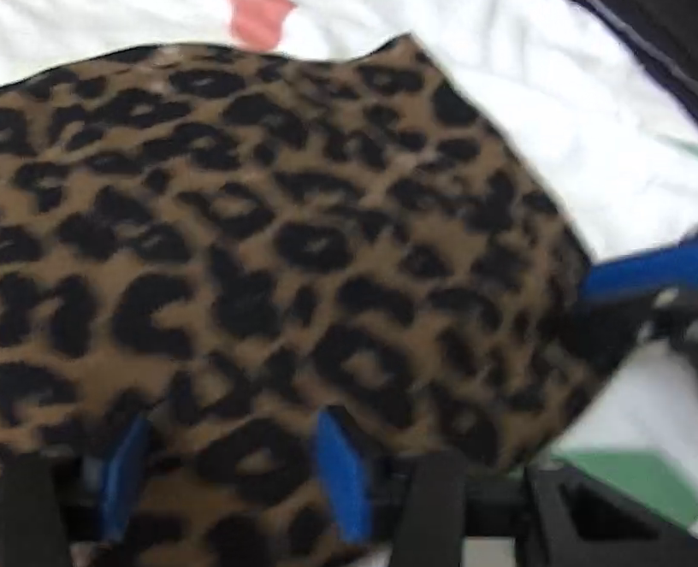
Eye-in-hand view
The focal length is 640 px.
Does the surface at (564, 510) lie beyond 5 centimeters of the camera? yes
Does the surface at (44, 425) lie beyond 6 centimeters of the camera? yes
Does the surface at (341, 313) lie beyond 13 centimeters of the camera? yes
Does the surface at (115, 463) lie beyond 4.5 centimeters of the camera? yes
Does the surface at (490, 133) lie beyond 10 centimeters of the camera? yes
